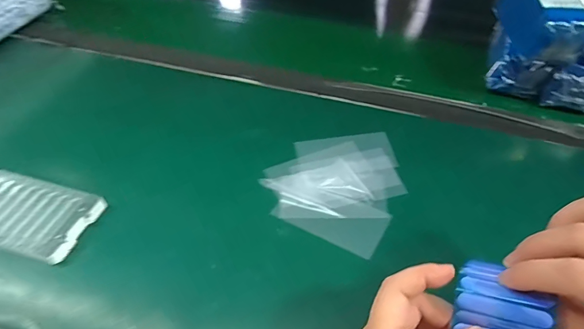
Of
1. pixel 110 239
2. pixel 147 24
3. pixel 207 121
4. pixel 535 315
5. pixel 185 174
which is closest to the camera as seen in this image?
pixel 535 315

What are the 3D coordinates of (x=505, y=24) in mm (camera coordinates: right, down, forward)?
(286, -187, 501)

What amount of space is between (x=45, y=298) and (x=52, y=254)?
37mm

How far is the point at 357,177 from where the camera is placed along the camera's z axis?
0.393 m

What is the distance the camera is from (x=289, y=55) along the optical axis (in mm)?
650

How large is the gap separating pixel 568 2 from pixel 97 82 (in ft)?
1.872

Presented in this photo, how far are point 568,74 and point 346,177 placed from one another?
0.995ft

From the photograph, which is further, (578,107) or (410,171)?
(578,107)

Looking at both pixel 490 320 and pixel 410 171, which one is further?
pixel 410 171

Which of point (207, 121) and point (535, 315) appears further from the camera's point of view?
point (207, 121)

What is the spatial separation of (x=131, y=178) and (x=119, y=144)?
2.38 inches

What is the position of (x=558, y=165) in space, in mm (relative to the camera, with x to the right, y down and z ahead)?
(303, 1, 409)

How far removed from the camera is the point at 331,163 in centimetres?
41.1

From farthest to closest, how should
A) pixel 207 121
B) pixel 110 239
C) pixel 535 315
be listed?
pixel 207 121, pixel 110 239, pixel 535 315

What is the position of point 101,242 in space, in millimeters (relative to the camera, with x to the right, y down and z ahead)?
(-171, 72, 373)

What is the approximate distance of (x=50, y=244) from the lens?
363 mm

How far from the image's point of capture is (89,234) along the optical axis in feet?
1.235

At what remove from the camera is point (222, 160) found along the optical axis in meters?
0.419

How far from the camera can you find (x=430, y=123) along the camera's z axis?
439 mm

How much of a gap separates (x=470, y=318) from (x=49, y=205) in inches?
14.77

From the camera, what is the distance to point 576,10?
39.8 centimetres

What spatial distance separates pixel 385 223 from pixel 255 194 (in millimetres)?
130

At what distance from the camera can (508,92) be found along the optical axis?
48.4 centimetres
